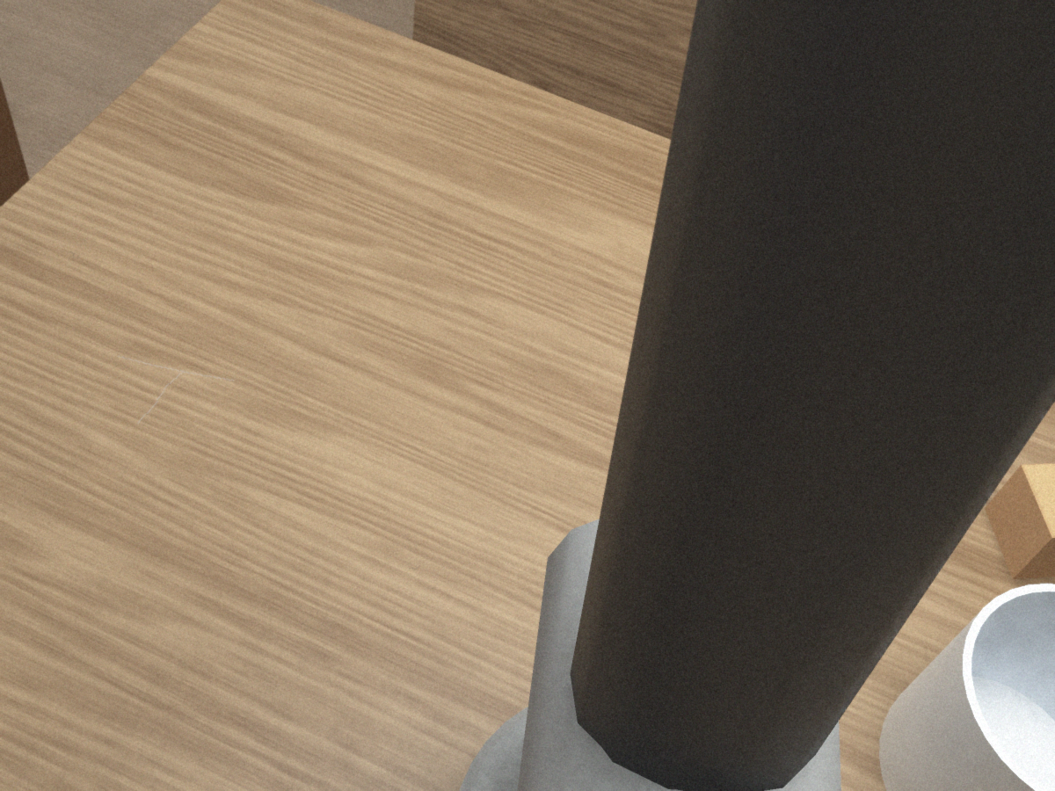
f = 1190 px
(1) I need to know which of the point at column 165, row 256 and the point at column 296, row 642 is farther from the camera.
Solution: The point at column 165, row 256
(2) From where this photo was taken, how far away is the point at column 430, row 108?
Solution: About 26.4 inches
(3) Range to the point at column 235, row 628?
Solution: About 18.7 inches
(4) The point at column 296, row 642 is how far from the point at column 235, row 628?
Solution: About 1.0 inches
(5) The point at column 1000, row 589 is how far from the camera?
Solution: About 20.8 inches
